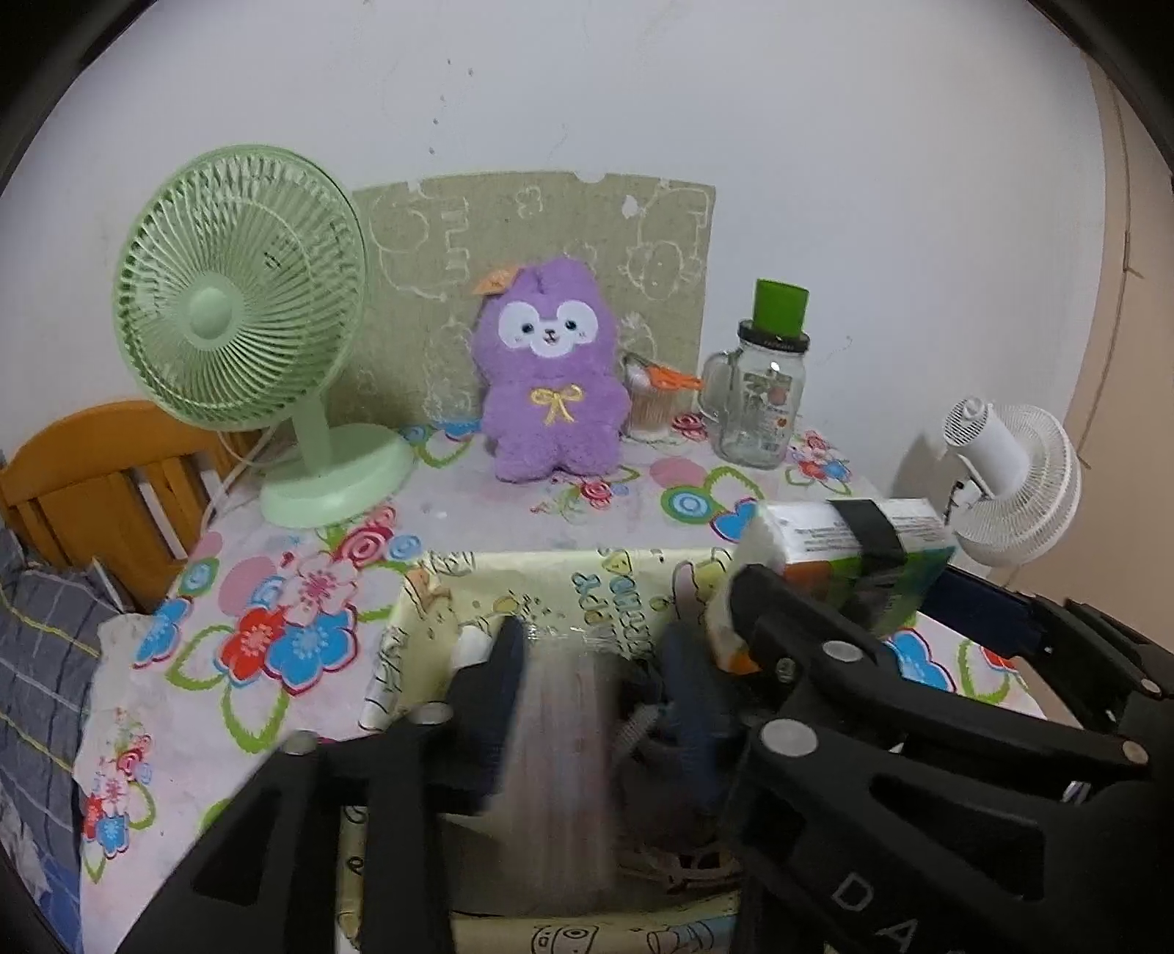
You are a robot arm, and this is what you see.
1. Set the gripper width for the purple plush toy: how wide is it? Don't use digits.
One hundred nineteen millimetres.
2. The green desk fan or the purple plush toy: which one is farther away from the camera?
The purple plush toy.
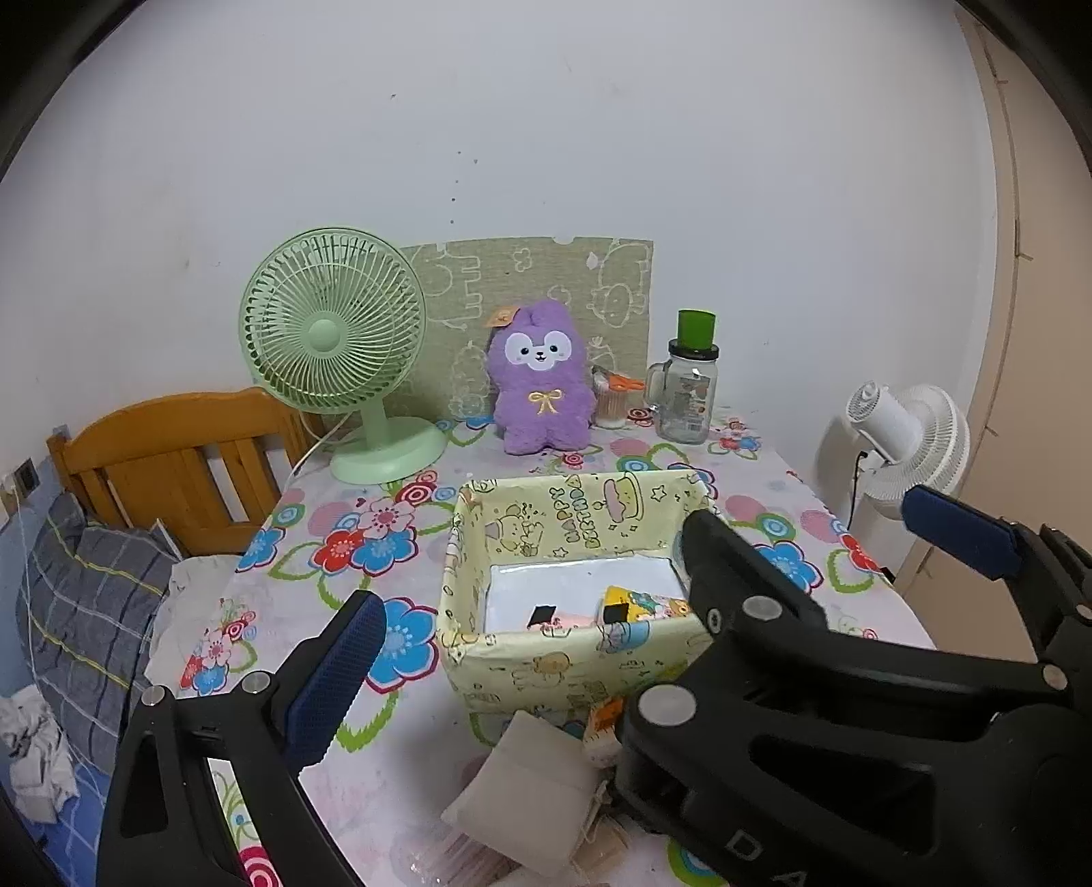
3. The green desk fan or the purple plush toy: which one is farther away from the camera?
The purple plush toy.
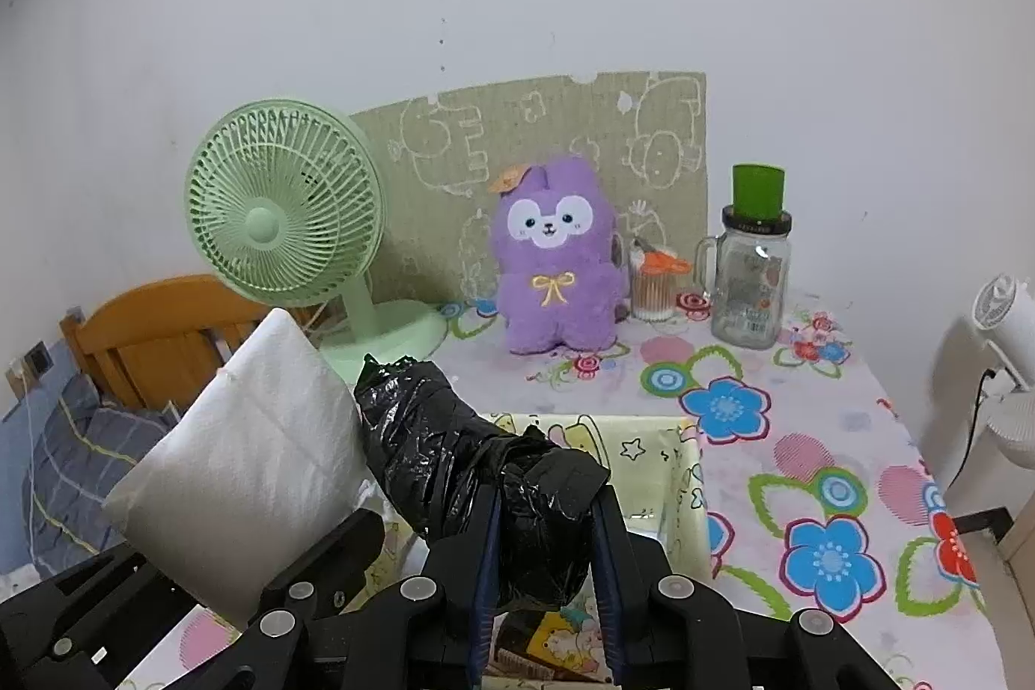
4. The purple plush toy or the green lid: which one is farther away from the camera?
The purple plush toy.
